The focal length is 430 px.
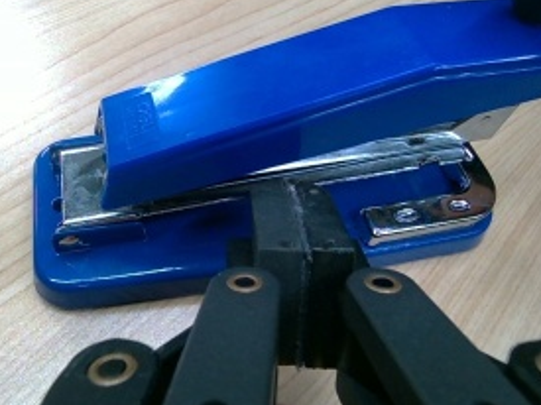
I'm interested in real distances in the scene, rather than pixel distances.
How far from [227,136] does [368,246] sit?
5.3cm

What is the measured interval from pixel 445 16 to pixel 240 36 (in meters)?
0.098

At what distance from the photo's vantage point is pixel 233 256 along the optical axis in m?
0.080

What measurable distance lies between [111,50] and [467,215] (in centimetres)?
13.8

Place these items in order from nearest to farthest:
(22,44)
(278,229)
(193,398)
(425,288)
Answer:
1. (193,398)
2. (278,229)
3. (425,288)
4. (22,44)

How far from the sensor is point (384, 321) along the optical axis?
0.054 metres

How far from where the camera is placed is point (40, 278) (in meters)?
0.097

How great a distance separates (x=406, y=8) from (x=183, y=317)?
0.308 ft

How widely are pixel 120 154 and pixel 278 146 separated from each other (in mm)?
34

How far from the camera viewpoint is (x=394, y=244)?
12.1 cm

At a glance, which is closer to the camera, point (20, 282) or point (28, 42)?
point (20, 282)

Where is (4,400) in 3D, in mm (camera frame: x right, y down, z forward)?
(-59, 44, 89)

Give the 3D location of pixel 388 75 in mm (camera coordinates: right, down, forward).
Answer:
(25, -27, 92)

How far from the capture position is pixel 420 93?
3.70 inches

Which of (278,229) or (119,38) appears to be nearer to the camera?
(278,229)

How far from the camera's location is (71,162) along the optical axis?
0.358ft

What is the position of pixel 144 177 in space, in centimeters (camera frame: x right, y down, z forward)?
(-2.7, -0.5, 9.1)

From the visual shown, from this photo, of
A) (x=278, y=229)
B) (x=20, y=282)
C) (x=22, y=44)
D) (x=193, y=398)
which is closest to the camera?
(x=193, y=398)

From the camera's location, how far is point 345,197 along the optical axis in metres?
0.123

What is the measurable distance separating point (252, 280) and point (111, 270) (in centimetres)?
5.5

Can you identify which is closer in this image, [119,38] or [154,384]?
[154,384]

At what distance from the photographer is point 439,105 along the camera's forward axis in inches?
3.87

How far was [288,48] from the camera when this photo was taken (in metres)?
0.102
